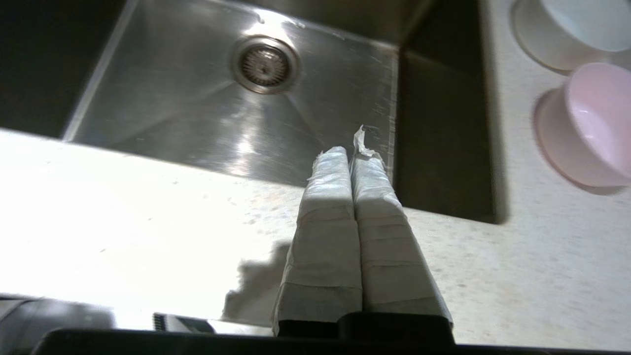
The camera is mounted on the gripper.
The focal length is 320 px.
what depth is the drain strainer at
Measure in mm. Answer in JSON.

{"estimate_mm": 556}

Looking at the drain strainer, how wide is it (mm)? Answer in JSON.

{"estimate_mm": 110}

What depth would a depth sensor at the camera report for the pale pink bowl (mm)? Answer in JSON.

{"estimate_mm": 309}

